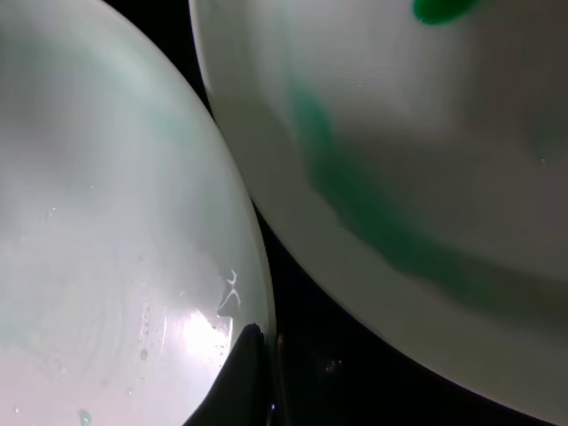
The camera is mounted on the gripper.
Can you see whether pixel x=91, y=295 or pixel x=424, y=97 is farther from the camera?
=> pixel x=91, y=295
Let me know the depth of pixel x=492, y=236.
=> 100mm
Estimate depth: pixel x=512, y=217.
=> 98mm
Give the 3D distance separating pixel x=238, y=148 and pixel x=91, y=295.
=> 70mm
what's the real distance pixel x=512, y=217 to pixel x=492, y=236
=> 6mm
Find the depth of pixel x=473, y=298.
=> 101mm
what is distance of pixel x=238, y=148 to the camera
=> 101mm
